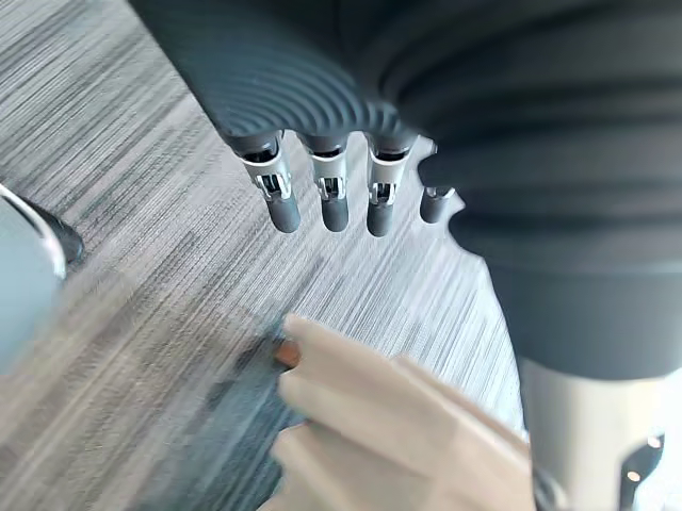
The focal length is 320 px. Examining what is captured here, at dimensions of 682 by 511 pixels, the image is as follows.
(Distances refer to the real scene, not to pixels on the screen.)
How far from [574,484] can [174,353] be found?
605 mm

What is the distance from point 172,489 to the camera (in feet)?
1.746

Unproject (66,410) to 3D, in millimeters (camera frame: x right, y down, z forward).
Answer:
(-438, 224, 497)

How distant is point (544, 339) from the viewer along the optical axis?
0.234ft

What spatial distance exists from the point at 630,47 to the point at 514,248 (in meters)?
0.035

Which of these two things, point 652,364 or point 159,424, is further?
point 159,424

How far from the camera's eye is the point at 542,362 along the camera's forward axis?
0.074 meters

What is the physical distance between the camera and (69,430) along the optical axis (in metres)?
0.497

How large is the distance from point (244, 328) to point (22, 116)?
51.3 cm

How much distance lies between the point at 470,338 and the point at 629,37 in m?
0.840

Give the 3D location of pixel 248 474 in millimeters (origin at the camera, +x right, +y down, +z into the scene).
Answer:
(-180, 372, 576)

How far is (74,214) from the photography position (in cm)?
53.4

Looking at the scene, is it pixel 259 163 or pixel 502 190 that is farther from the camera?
pixel 259 163

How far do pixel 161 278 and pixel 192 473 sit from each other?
0.335 m

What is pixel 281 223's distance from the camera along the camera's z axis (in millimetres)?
164

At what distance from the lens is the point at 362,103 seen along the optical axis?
0.080 metres

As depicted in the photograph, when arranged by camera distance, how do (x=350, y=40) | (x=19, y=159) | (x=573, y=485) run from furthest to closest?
(x=19, y=159)
(x=573, y=485)
(x=350, y=40)

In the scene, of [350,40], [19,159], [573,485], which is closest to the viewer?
[350,40]

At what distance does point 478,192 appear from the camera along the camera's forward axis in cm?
6.7

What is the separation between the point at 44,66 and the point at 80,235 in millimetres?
316

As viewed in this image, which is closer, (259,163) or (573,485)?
(573,485)

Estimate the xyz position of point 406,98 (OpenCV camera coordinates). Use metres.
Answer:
(0.012, -0.035, 0.067)

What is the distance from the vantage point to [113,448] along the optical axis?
0.518m
